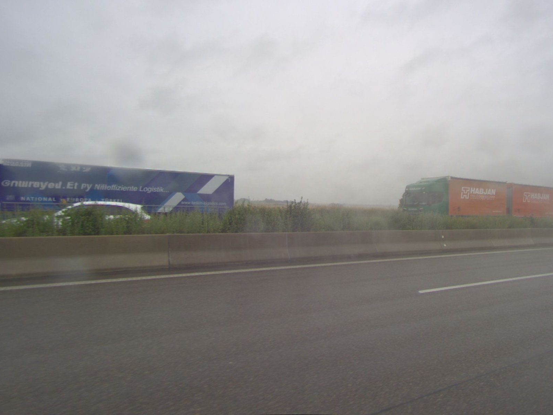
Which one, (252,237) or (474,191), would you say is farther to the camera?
(474,191)

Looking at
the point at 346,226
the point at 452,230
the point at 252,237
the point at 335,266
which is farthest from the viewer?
the point at 452,230

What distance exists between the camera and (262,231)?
1044cm

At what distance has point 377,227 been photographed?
12.9 metres

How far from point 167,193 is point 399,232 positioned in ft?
54.6

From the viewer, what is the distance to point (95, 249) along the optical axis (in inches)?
334

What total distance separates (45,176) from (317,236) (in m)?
18.0

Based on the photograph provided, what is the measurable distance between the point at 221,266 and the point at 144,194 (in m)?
15.8

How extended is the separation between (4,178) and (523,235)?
28146mm

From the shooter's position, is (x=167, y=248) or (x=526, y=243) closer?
(x=167, y=248)

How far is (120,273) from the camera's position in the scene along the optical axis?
27.9 feet

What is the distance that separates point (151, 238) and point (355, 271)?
17.2 ft

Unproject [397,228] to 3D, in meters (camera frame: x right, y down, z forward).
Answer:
(4.66, 0.76, 12.83)

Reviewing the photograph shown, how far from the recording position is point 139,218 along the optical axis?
9.46m

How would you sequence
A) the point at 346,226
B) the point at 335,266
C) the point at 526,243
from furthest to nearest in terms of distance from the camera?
the point at 526,243 → the point at 346,226 → the point at 335,266

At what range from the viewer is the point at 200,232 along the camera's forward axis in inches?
376

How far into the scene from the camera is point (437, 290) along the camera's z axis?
6242 millimetres

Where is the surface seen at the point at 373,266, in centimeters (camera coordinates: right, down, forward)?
(261, 151, 894)

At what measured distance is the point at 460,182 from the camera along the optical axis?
24.9 m

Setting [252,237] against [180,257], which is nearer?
[180,257]

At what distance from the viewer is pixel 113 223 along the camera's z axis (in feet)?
30.4

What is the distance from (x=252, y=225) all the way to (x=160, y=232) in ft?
8.82

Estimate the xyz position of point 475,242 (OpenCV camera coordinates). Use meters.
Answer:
(8.90, 1.49, 14.61)
